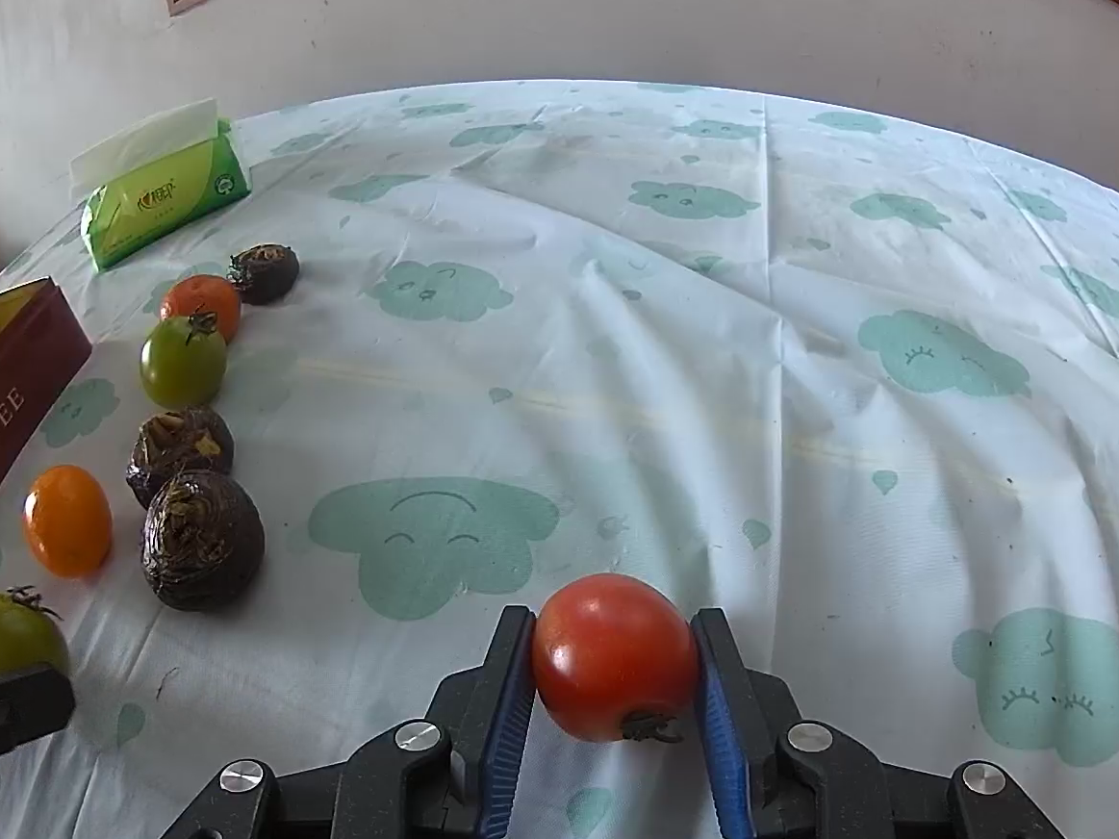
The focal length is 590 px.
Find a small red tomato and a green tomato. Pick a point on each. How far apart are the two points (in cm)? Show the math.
Small red tomato: pixel (615, 659), depth ≈ 9.9 cm
Green tomato: pixel (187, 350), depth ≈ 16.8 cm
Difference across the image ≈ 16.9 cm
Depth difference = 16.8 - 9.9 = 6.9 cm
Distance = √(difference across the image² + depth difference²) = √(16.9² + 6.9²) = 18.3 cm
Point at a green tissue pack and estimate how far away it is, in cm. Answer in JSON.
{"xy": [171, 168], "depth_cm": 28.7}
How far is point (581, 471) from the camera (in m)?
0.161
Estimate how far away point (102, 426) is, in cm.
18.6
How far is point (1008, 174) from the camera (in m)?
0.346
